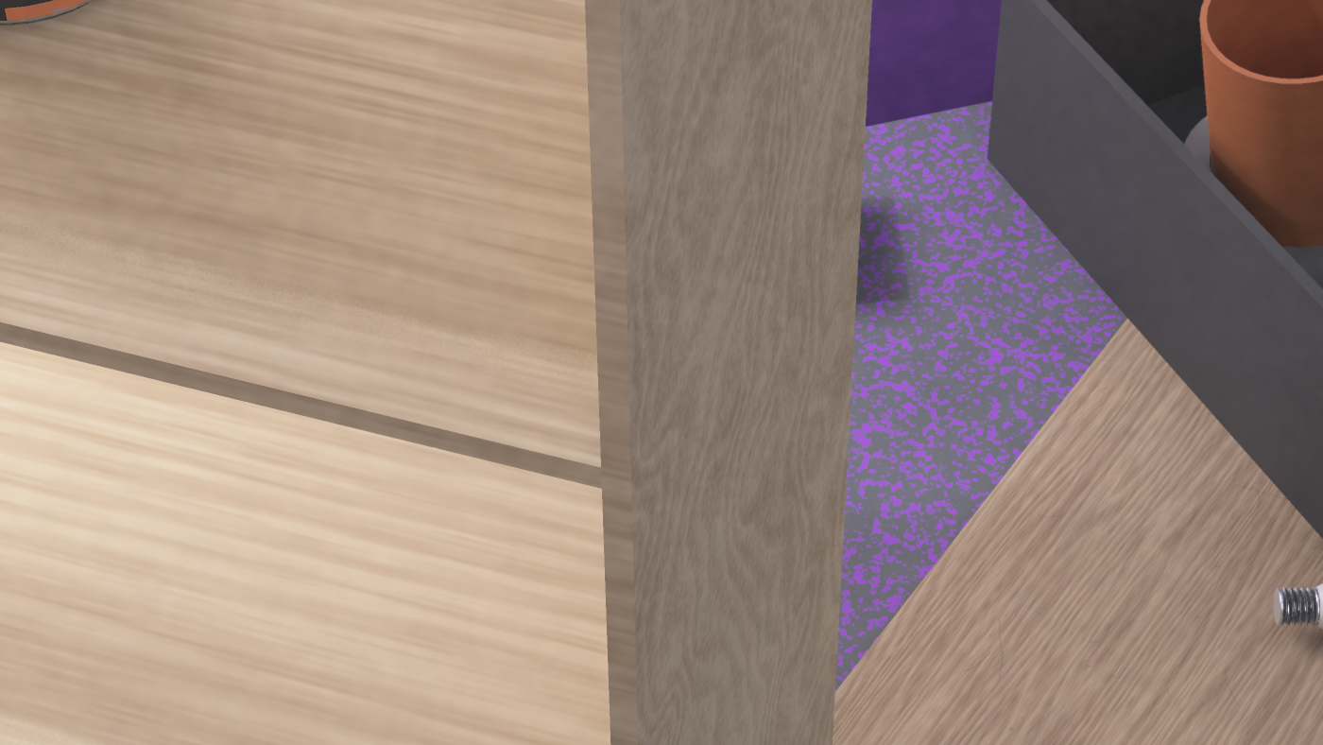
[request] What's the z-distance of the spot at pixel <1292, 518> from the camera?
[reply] 1.36 m
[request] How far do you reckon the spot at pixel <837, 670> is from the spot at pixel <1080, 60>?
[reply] 0.31 m
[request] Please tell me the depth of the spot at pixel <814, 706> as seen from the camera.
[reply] 1.13 m
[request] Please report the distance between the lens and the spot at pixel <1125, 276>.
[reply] 1.44 m
